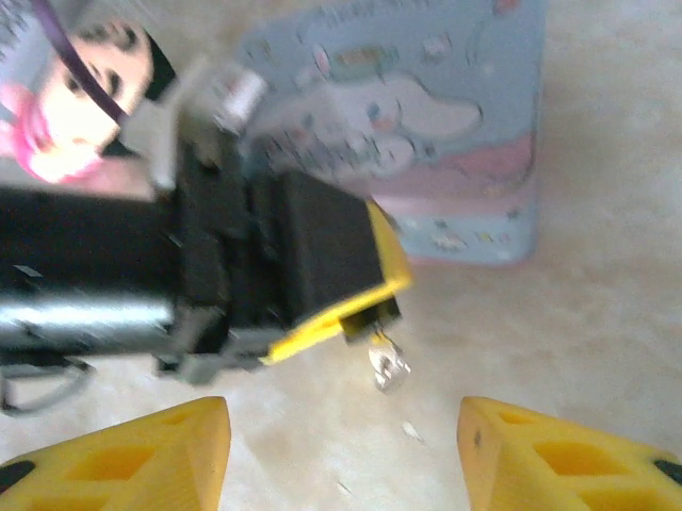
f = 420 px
Depth to the small silvery key at pixel x=387, y=364, please. Round it. Use a full sentence.
In this image, the depth of the small silvery key at pixel x=387, y=364 is roughly 22 cm.
Which has more distance from the camera: the spot at x=294, y=362 or the spot at x=661, y=200? Use a full sentence.
Of the spot at x=661, y=200 and the spot at x=294, y=362, the one with the larger depth is the spot at x=294, y=362.
Who's closer to the camera, the spot at x=220, y=47 or the spot at x=354, y=89? Use a full sentence.
When the spot at x=220, y=47 and the spot at x=354, y=89 are compared by distance to the camera, the closer is the spot at x=354, y=89.
Camera distance of the spot at x=580, y=410? Round it. Use a full sentence.
Relative to the camera, the spot at x=580, y=410 sits at a depth of 17 cm.
